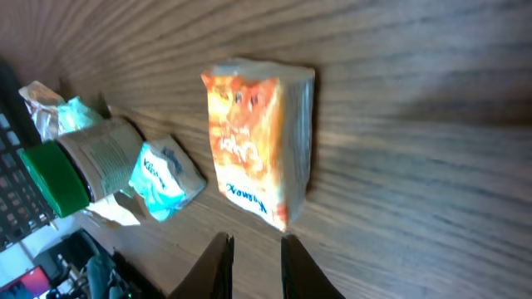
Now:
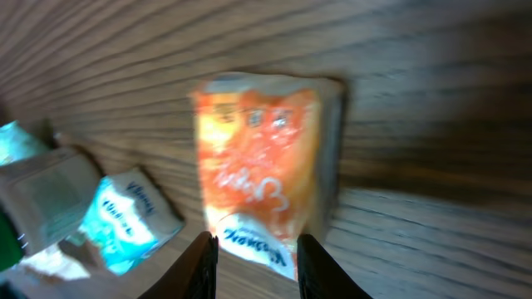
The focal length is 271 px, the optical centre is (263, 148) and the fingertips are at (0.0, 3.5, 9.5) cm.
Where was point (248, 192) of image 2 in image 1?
[238, 154]
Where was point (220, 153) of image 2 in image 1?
[220, 123]
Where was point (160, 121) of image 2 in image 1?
[185, 97]
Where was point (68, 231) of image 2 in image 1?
[120, 185]
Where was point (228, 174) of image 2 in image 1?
[224, 139]
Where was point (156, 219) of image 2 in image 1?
[184, 177]
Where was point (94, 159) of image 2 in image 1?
[137, 127]
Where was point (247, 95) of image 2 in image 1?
[235, 80]
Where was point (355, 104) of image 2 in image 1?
[326, 86]
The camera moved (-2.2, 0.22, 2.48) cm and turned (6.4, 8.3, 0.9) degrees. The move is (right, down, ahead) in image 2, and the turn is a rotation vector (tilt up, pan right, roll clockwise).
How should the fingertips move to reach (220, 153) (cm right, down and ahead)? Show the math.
In image 1: (220, 123)
Lens distortion: small
Without the rotation = (220, 123) rotated by (-6.4, -8.3, -0.9) degrees = (179, 154)
Shift in x = 179 − 220 = -41 px
Pixels from centre = 179 − 263 = -84 px
Depth = (focal length × move right − pixels from centre × move ahead) ÷ shift = (271 × (-2.2) − (-84) × 2.48) ÷ (-41) = (-596.2 − (-208.32)) ÷ (-41) = -387.88 ÷ (-41) = 9.5 cm
Right of the camera = (x − centre x) × depth ÷ focal length = (220 − 263) × 9.5 ÷ 271 = -1.5 cm
Down from the camera = (y − centre y) × depth ÷ focal length = (153 − 148) × 9.5 ÷ 271 = 0.2 cm
Offset = (right, down, depth) − fingertips = (-1.5, 0.2, 9.5) − (0.0, 3.5, 9.5) = (-1.5, -3.3, 0.0) cm
Is that point where the fingertips would close? no
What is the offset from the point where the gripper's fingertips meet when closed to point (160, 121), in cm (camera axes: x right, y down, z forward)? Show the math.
In image 1: (185, 97)
Lens distortion: small
Without the rotation = (185, 97) rotated by (-6.4, -8.3, -0.9) degrees = (141, 128)
Shift in x = 141 − 160 = -19 px
Pixels from centre = 141 − 263 = -122 px
Depth = (focal length × move right − pixels from centre × move ahead) ÷ shift = (271 × (-2.2) − (-122) × 2.48) ÷ (-19) = (-596.2 − (-302.56)) ÷ (-19) = -293.64 ÷ (-19) = 15.5 cm
Right of the camera = (x − centre x) × depth ÷ focal length = (160 − 263) × 15.5 ÷ 271 = -5.9 cm
Down from the camera = (y − centre y) × depth ÷ focal length = (121 − 148) × 15.5 ÷ 271 = -1.5 cm
Offset = (right, down, depth) − fingertips = (-5.9, -1.5, 15.5) − (0.0, 3.5, 9.5) = (-5.9, -5.0, 6.0) cm
Is that point where the fingertips would close? no
